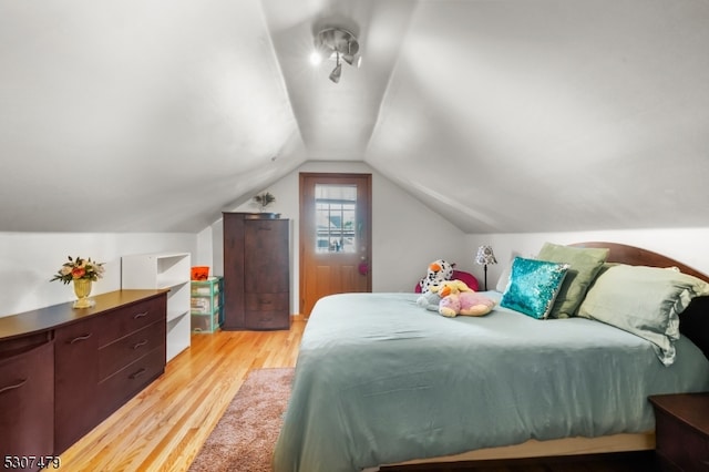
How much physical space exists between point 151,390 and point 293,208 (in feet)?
8.58

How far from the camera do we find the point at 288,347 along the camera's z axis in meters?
3.22

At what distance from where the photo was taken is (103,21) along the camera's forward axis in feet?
3.55

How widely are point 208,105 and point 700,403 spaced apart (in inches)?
115

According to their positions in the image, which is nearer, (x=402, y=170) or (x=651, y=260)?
(x=651, y=260)

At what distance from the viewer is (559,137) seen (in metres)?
1.63

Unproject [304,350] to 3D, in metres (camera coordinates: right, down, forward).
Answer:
(-0.24, 0.54, 1.41)

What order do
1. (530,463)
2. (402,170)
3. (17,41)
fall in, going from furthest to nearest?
1. (402,170)
2. (530,463)
3. (17,41)

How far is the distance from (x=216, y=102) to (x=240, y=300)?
259 cm

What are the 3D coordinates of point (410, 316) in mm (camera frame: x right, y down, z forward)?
(346, 497, 1844)

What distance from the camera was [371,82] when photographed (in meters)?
2.14

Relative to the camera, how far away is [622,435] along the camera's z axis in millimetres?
1432

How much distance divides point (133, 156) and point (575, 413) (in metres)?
2.71

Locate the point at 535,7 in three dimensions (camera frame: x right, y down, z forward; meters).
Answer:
(0.69, -0.87, 1.13)

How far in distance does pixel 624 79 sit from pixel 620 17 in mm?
263

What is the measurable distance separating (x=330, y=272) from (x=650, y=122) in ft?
11.8

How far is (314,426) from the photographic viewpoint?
1247mm

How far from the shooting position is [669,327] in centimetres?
140

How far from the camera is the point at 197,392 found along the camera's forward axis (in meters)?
2.27

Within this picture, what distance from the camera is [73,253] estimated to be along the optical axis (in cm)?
220

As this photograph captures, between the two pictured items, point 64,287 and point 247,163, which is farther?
point 247,163

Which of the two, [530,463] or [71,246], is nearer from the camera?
[530,463]

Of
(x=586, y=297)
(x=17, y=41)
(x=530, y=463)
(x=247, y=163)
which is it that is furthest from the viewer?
(x=247, y=163)
